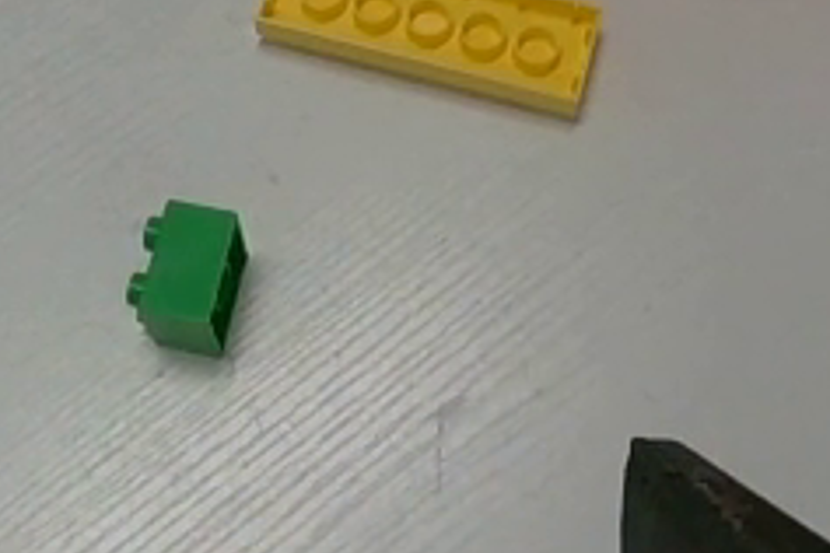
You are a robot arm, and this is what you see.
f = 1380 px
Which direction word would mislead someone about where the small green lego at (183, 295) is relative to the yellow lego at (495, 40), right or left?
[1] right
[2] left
1
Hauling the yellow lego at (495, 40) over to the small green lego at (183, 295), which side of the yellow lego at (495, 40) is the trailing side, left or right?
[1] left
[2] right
2
